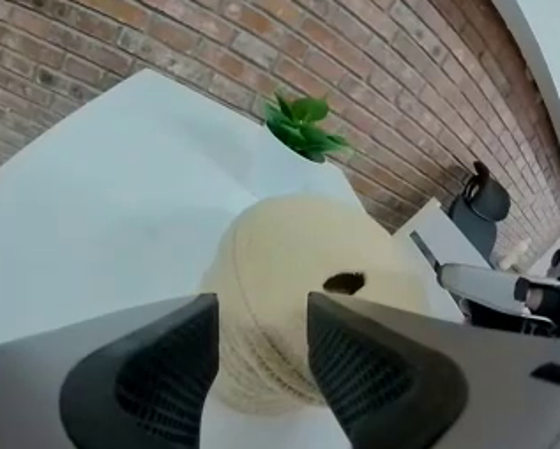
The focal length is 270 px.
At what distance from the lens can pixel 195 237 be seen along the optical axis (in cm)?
28.4

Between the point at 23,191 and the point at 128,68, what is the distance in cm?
49.2

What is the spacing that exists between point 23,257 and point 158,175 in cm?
18.2

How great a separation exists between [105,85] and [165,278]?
0.583 meters

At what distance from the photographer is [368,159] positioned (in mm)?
830

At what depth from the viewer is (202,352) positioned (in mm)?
98

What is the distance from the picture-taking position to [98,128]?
0.293m

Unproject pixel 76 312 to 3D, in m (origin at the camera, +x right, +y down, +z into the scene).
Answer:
(-0.143, 0.070, 0.165)

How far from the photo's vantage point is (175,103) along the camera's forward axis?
0.468 meters

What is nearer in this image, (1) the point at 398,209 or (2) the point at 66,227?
(2) the point at 66,227

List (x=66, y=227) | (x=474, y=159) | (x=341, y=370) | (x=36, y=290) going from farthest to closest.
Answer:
(x=474, y=159) → (x=66, y=227) → (x=36, y=290) → (x=341, y=370)

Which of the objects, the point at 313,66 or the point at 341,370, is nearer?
the point at 341,370

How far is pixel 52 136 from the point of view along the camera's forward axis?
23.6 cm

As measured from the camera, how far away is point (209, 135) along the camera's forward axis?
0.458m

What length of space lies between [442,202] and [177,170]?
109.9cm

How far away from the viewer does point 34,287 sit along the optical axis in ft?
0.498

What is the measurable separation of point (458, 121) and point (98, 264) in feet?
3.431

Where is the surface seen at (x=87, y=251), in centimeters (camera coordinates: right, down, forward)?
(-16.0, 3.0, 19.7)

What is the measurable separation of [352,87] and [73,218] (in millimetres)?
697

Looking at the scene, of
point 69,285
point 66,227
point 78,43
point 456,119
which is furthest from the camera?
point 456,119

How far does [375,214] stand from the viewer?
3.331 feet

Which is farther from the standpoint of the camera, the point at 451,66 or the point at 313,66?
the point at 451,66

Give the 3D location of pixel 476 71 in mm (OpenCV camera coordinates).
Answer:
(656, -459, 672)
